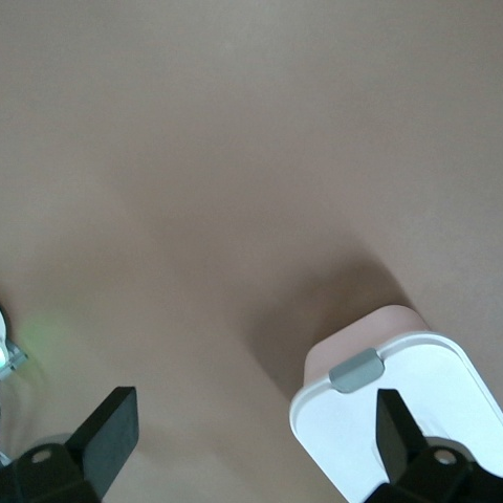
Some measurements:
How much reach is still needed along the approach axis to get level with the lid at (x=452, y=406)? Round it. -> about 0.33 metres
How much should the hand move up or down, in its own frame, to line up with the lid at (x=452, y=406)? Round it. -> 0.15 metres down
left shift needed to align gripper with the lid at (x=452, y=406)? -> no
